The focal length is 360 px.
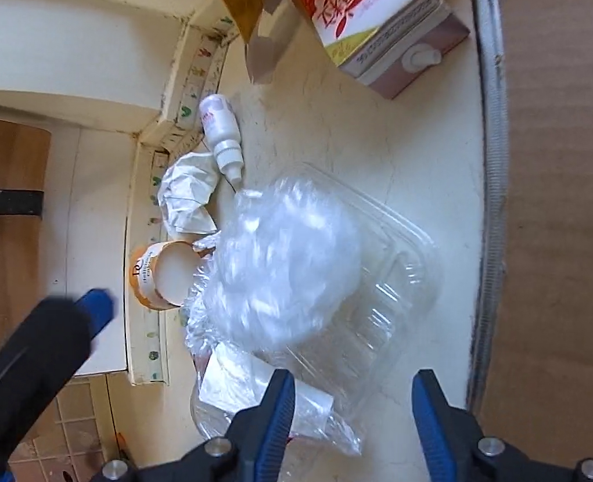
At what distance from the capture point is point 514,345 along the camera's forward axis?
0.341 feet

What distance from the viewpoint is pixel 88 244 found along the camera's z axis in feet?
1.031

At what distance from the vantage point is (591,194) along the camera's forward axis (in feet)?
0.276

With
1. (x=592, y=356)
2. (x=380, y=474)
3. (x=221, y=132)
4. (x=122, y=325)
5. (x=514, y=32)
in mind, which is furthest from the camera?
(x=122, y=325)

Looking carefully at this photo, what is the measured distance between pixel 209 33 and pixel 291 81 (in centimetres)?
12.7

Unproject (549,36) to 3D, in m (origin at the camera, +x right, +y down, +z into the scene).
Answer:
(0.090, -0.084, 0.094)

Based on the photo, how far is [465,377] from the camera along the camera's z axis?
0.119 meters

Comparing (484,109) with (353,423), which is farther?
(353,423)

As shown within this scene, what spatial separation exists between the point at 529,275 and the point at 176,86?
0.950 feet

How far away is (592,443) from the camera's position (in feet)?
0.235

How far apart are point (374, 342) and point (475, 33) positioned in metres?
0.150

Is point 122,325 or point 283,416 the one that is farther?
point 122,325

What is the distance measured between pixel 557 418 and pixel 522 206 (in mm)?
77

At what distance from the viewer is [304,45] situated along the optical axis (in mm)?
213

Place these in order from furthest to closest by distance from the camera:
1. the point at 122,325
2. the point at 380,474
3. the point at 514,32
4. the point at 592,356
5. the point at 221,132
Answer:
the point at 122,325, the point at 221,132, the point at 380,474, the point at 514,32, the point at 592,356

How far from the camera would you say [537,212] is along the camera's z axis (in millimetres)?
101

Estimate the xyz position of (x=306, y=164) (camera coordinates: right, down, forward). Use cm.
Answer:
(0.5, -4.4, 20.0)

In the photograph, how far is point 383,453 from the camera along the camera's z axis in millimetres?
149

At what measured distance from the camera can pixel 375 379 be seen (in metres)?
0.156

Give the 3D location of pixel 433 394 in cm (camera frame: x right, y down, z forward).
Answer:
(4.0, 4.6, 9.4)

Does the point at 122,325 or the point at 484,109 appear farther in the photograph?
the point at 122,325

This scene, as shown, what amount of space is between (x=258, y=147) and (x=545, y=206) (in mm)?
184

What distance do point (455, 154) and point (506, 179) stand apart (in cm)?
2.5
